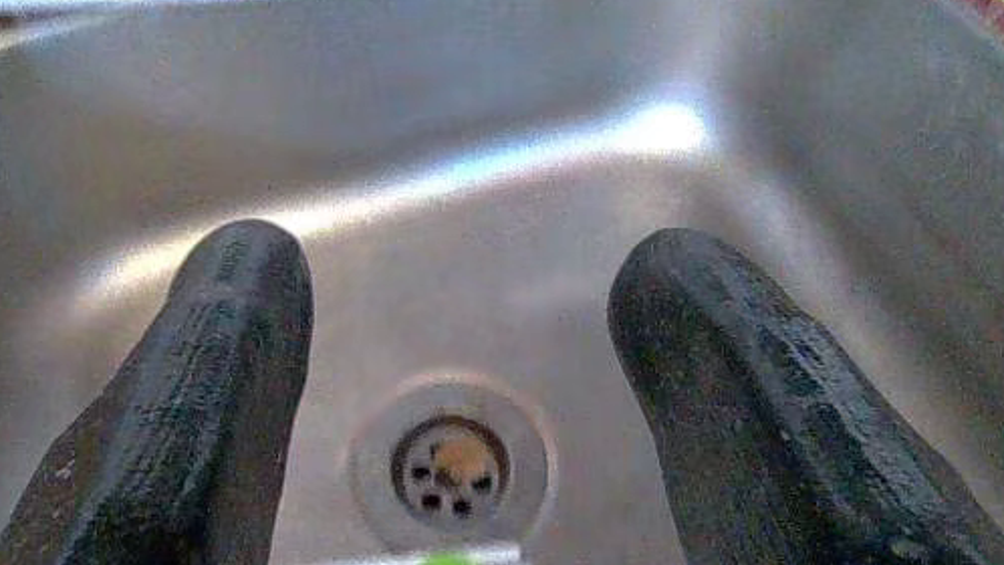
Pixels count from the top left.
will need to grip the round drain at (448, 463), how wide is it
Round it. Use a full sentence.
The real width of the round drain at (448, 463) is roughly 8 centimetres.
